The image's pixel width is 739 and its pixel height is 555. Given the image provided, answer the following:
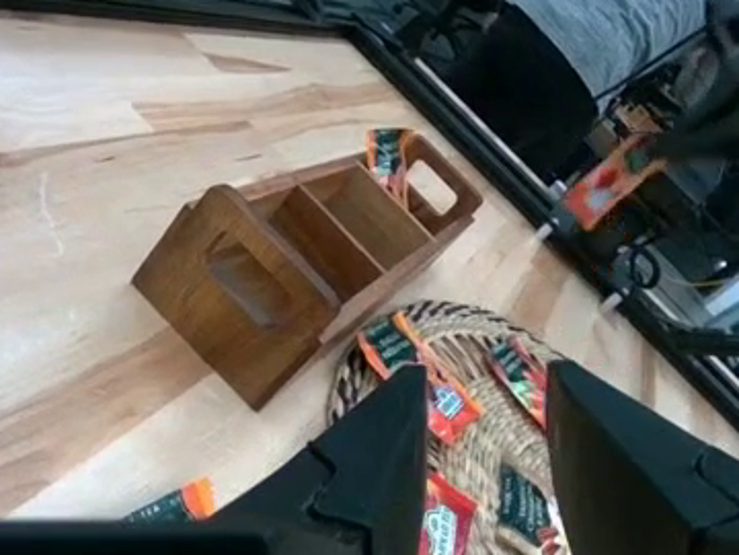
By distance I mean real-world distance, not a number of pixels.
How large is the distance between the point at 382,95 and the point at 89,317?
498 mm

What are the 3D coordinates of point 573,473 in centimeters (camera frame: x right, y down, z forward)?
(2.8, 2.7, 8.8)

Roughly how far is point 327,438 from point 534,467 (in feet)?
1.10

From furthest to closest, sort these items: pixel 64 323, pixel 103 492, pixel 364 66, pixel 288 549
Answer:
pixel 364 66 > pixel 64 323 > pixel 103 492 > pixel 288 549

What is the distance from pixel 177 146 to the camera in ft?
1.28

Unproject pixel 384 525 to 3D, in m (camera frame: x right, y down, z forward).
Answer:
(0.002, 0.024, 0.066)

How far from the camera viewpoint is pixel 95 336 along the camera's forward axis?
0.869ft

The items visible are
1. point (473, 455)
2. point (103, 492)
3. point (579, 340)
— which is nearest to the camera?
point (103, 492)

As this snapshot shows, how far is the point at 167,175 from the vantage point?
0.36 m

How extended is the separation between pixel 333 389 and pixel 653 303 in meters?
0.54

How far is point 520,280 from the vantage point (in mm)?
595

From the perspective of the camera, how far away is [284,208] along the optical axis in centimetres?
34.5

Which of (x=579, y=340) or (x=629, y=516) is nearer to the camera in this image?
(x=629, y=516)

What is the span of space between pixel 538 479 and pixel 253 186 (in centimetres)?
22.7

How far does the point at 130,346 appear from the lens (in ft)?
0.89

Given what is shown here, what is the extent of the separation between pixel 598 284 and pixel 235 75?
45.3cm

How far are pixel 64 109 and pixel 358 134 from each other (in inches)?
10.97

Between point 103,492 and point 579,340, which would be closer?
point 103,492

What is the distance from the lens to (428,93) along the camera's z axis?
30.27 inches

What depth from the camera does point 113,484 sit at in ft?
0.75

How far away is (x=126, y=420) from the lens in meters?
0.25

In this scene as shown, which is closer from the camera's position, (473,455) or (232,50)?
(473,455)

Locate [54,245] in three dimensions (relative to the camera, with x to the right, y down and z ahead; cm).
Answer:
(-12.7, -1.3, 28.3)
